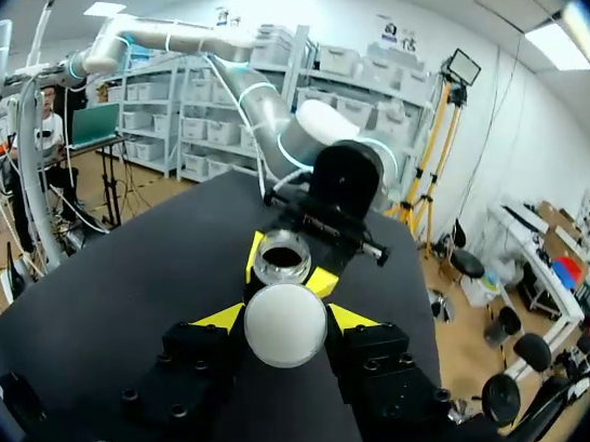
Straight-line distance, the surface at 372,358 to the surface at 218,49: 67.2 centimeters.
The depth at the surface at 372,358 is 6.7 centimeters.
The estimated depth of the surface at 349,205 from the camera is 22.4 centimeters.
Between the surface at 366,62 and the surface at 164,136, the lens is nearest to the surface at 366,62.
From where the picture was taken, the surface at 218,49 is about 45.0 centimeters away.
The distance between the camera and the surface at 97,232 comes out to 87.6 centimeters.
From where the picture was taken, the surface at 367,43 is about 169.1 centimeters away.
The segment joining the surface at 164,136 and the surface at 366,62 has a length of 224.6 centimeters.
